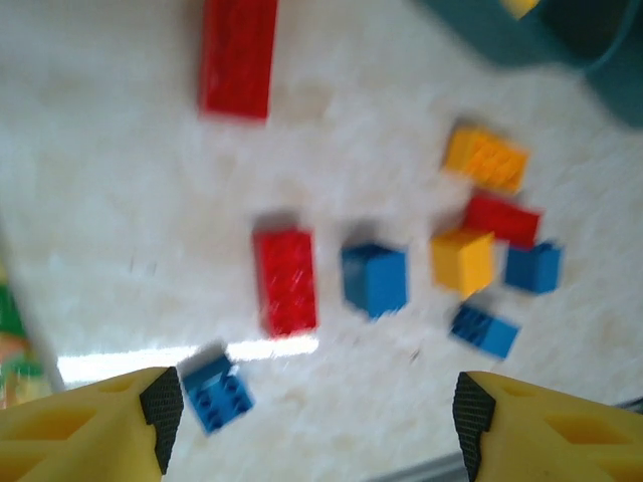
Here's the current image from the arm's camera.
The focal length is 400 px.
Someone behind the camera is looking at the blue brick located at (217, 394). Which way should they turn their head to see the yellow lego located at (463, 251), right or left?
right
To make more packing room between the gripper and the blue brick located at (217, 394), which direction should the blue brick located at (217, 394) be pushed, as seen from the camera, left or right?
left
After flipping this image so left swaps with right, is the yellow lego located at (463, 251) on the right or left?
left
